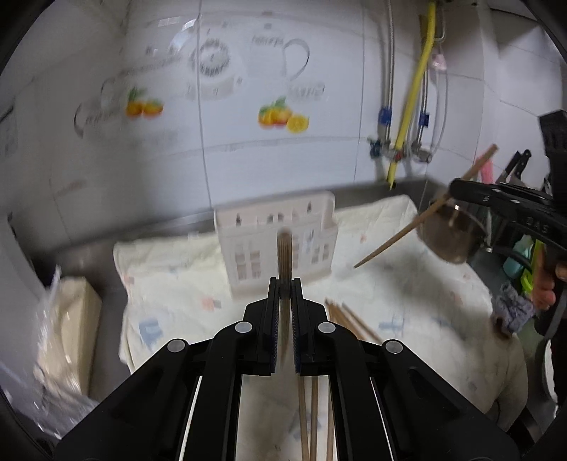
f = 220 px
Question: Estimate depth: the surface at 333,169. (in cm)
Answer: about 45.8cm

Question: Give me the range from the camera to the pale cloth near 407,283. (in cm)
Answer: about 37.5cm

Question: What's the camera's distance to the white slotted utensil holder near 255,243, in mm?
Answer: about 300mm

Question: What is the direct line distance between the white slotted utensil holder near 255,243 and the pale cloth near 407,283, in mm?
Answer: about 306mm

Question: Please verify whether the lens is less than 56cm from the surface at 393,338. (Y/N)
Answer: Y

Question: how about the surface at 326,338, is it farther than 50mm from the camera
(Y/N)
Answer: Y

